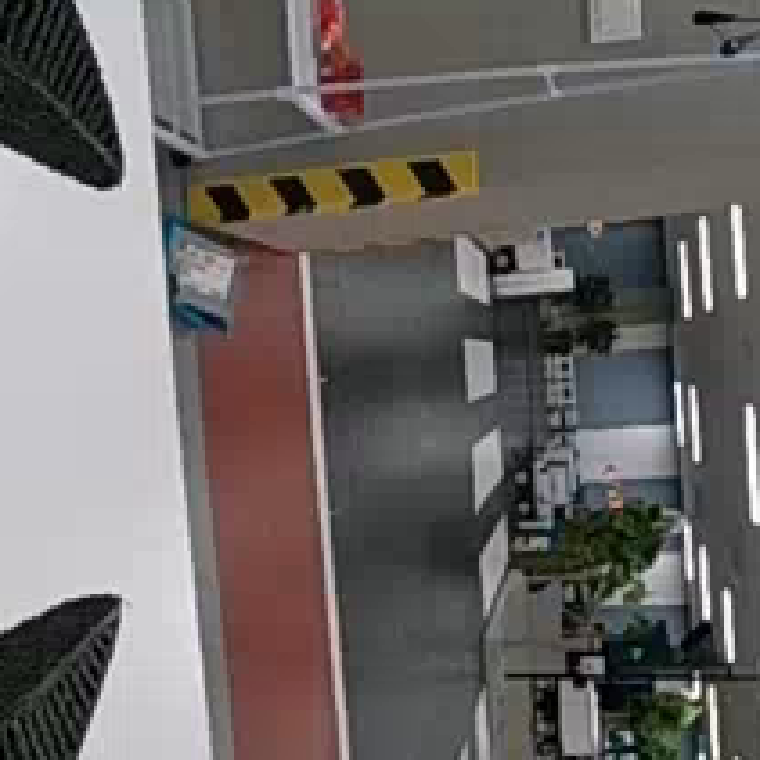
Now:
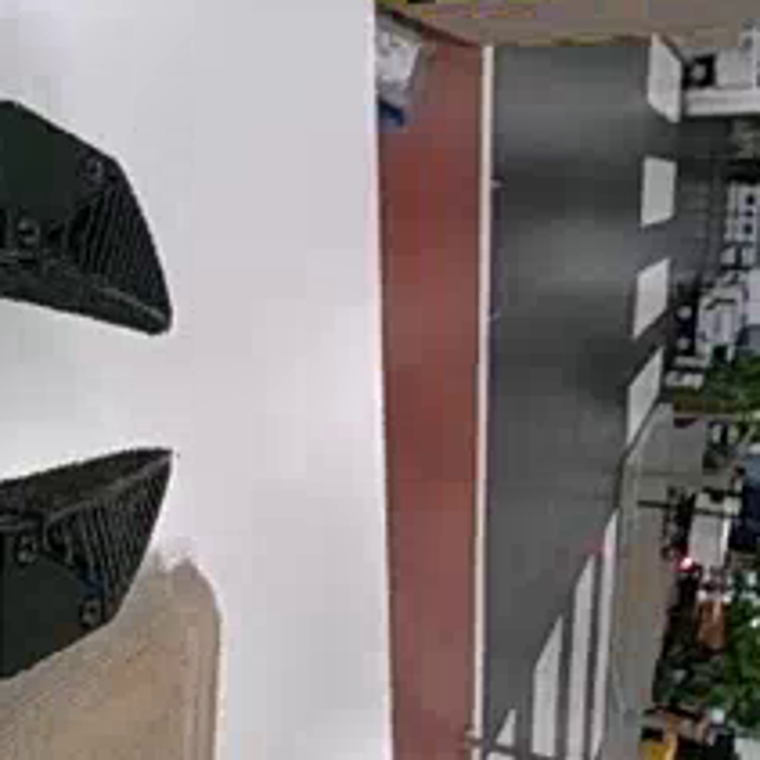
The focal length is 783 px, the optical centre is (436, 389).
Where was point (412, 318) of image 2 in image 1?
[249, 520]
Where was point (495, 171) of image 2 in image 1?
[320, 366]
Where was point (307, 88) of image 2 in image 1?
[93, 355]
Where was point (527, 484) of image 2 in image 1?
[387, 676]
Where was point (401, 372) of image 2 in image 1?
[241, 577]
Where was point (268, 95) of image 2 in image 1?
[50, 369]
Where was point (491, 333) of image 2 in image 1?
[333, 523]
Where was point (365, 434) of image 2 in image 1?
[176, 679]
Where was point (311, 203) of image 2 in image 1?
[102, 460]
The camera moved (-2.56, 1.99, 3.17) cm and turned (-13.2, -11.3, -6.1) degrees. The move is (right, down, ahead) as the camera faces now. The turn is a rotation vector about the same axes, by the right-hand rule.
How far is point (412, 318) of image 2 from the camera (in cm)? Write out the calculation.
In image 1: (249, 520)
Lens distortion: small
Without the rotation = (249, 520) rotated by (13.2, 11.3, 6.1) degrees = (405, 325)
Disparity in x = 405 - 412 = -7 px, too small to triangulate
Estimated depth ~ 252.3 cm
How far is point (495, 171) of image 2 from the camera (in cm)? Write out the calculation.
In image 1: (320, 366)
Lens distortion: small
Without the rotation = (320, 366) rotated by (13.2, 11.3, 6.1) degrees = (487, 177)
Disparity in x = 487 - 495 = -8 px, too small to triangulate
Estimated depth ~ 310.5 cm
